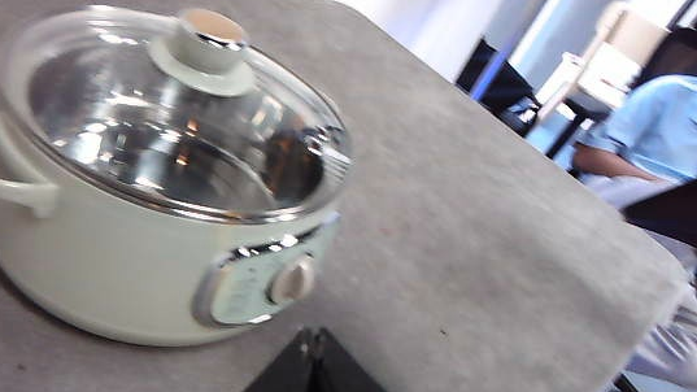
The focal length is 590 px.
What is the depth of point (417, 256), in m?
0.62
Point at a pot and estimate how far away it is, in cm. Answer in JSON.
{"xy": [85, 256], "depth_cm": 33.8}
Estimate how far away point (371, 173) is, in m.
0.71
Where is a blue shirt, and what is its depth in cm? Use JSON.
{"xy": [654, 136], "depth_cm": 156.5}
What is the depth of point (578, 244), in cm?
77.9
